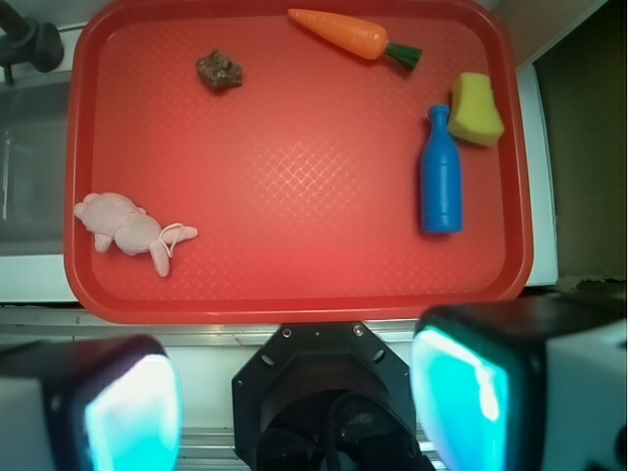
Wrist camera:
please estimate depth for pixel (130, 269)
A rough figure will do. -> 0.29 m
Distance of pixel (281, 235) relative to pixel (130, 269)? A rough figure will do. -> 0.14 m
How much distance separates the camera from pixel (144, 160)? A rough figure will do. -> 0.30 m
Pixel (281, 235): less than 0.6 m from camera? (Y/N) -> Y
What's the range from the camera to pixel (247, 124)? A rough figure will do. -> 0.31 m
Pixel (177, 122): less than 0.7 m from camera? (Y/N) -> Y
